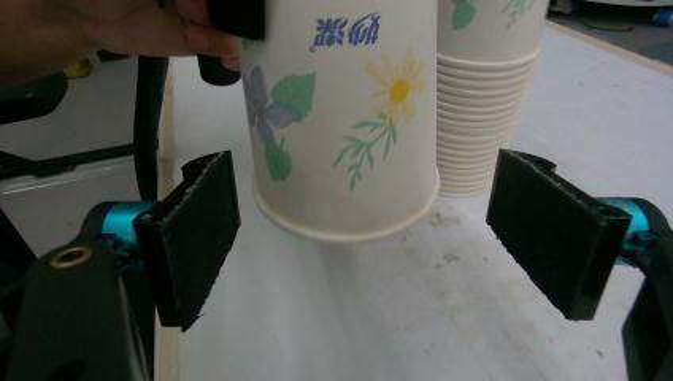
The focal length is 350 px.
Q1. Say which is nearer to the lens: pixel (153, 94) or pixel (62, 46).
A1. pixel (62, 46)

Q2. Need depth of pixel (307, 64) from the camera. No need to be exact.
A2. roughly 9 centimeters

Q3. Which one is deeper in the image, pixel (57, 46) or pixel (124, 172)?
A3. pixel (124, 172)

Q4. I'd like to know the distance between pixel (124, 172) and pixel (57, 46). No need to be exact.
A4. roughly 126 centimeters

